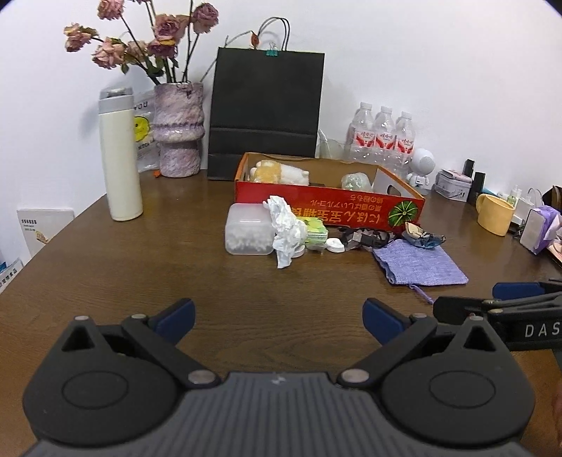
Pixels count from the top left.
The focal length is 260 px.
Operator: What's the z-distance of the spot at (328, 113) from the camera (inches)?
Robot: Roughly 25.9 in.
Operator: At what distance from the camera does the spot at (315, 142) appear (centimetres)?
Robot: Maybe 58.2 cm.
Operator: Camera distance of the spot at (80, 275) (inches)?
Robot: Approximately 10.6 in.
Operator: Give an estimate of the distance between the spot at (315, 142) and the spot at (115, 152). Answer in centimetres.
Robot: About 42.9 cm apart.
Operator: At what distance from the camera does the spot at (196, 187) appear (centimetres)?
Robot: 55.9 cm from the camera.
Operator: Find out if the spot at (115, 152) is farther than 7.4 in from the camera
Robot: yes
